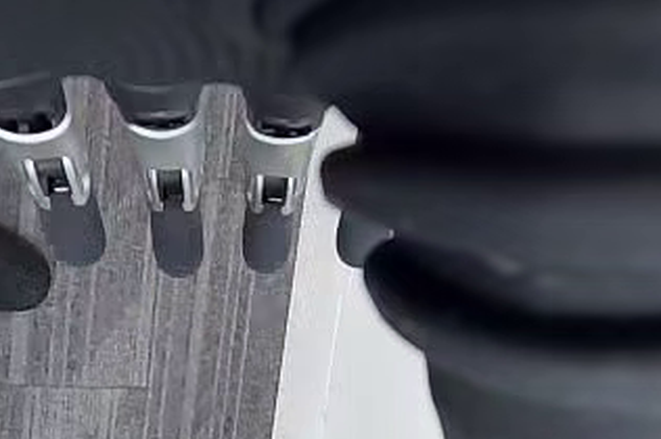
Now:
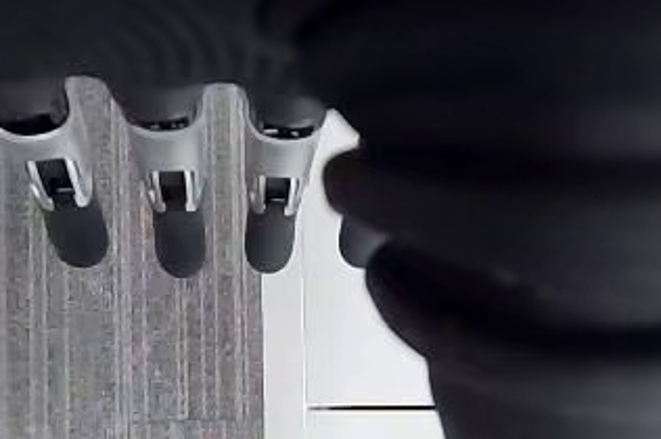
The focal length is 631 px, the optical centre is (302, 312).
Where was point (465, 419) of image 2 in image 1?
on the gripper
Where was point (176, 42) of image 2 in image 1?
on the gripper
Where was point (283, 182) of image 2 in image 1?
on the gripper
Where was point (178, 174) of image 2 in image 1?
on the gripper
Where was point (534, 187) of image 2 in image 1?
on the gripper
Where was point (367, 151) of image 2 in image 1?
on the gripper
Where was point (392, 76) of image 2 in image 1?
on the gripper
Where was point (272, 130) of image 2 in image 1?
on the gripper
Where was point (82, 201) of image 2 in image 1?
on the gripper
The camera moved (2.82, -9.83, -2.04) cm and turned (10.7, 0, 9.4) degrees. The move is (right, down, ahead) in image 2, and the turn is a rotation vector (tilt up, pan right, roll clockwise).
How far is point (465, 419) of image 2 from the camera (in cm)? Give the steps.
Same point in image 1: it moves with the camera, so can't triangulate
Estimated depth ≈ 6.7 cm
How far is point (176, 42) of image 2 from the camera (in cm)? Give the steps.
Same point in image 1: it moves with the camera, so can't triangulate
Estimated depth ≈ 7.6 cm
